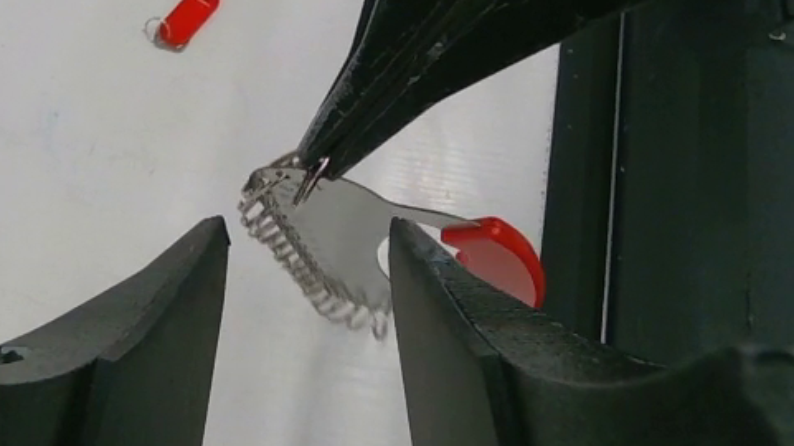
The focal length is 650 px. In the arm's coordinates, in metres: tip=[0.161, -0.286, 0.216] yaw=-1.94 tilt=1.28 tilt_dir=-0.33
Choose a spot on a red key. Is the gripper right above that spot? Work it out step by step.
Red key: pixel (189, 14)
Going straight down, the gripper lands at: (366, 340)
Offset right in the picture ≈ -0.105 m
Offset up in the picture ≈ 0.203 m
Picture right, in the arm's axes = (cos(yaw), sin(yaw)) = (cos(-1.94), sin(-1.94)) = (-0.361, -0.933)
Picture up, in the arm's axes = (-sin(yaw), cos(yaw)) = (0.933, -0.361)
Move = offset right · picture right + offset up · picture up = -0.105 · (-0.361, -0.933) + 0.203 · (0.933, -0.361) = (0.227, 0.025) m
Goal = tip + move = (0.161, -0.286) + (0.227, 0.025) = (0.388, -0.261) m
Length of the move = √(0.227² + 0.025²) = 0.228 m
Lined up (within 0.02 m)? 0.228 ≥ 0.02, so no
